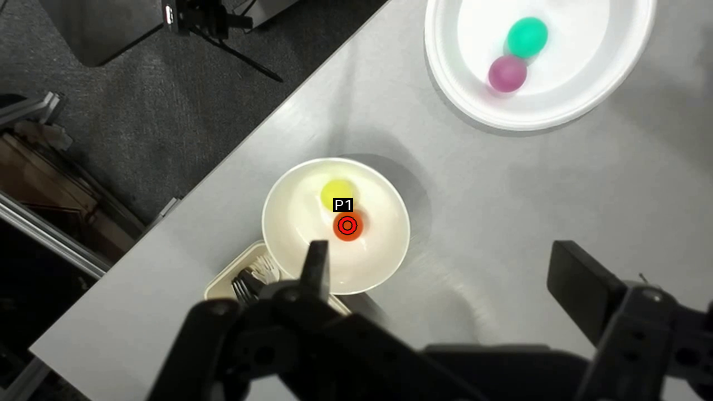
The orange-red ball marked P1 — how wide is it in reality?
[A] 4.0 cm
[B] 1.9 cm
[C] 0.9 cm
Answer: A
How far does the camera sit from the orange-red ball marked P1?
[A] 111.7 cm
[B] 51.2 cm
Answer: B
